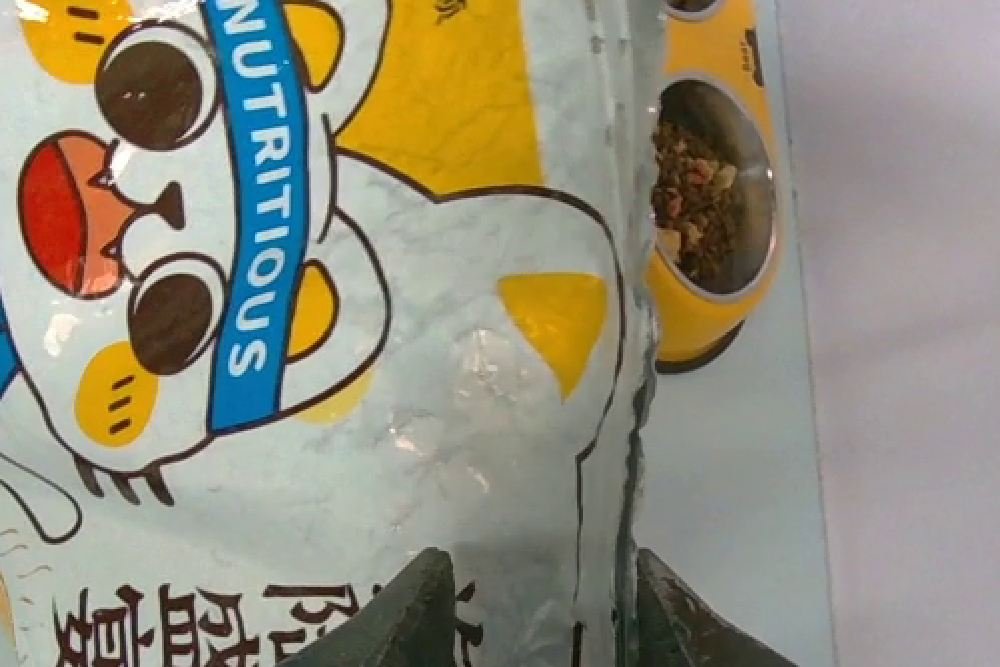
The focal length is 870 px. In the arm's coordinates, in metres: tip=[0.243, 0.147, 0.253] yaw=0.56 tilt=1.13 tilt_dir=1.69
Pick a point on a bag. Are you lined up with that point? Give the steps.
Bag: pixel (301, 179)
Spot straight below the gripper: (513, 564)
Error right in the picture ~ -0.021 m
Error up in the picture ~ 0.077 m
Picture right, in the arm's axes = (cos(yaw), sin(yaw)) = (cos(0.56), sin(0.56)) = (0.847, 0.531)
Picture up, in the arm's axes = (-sin(yaw), cos(yaw)) = (-0.531, 0.847)
Move = error right * picture right + error up * picture up = -0.021 * (0.847, 0.531) + 0.077 * (-0.531, 0.847) = (-0.059, 0.054) m
New position = tip + move = (0.243, 0.147) + (-0.059, 0.054) = (0.184, 0.201) m
Distance to move = sqrt((-0.059)**2 + 0.054**2) = 0.080 m
Lined up (within 0.02 m)? 0.080 >= 0.02, so no
